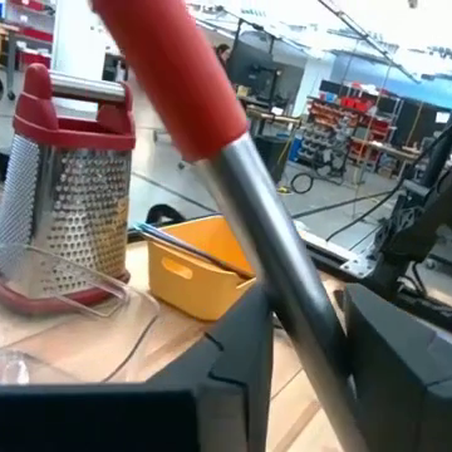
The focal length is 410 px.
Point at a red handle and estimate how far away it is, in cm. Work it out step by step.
Pixel: (172, 69)
Edges: (140, 86), (209, 44)
Size in the image = sqrt((209 - 140)^2 + (86 - 44)^2) = 81 px
Real size ≈ 1.6 cm
Distance = focal length * real size / size in the image = 410 * 1.6 / 81 = 8.1 cm
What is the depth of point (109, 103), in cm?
46.2
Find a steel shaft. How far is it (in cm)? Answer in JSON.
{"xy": [279, 251], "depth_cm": 8.7}
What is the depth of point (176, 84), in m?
0.077
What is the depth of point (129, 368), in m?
0.408
